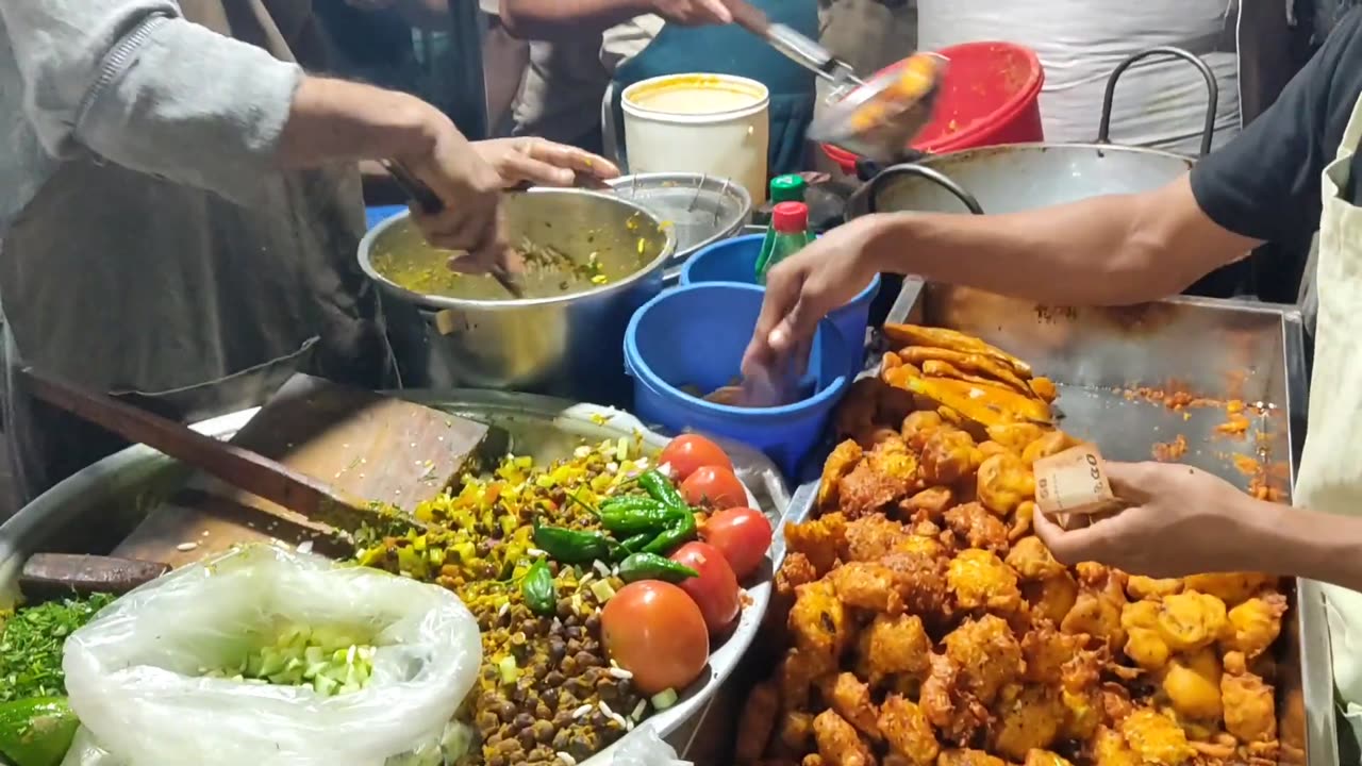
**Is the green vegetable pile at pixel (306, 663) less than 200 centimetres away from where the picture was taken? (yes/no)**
yes

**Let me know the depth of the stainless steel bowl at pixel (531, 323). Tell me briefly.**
Maybe 155 centimetres.

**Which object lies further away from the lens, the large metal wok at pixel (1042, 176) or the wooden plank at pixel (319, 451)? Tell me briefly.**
Farther: the large metal wok

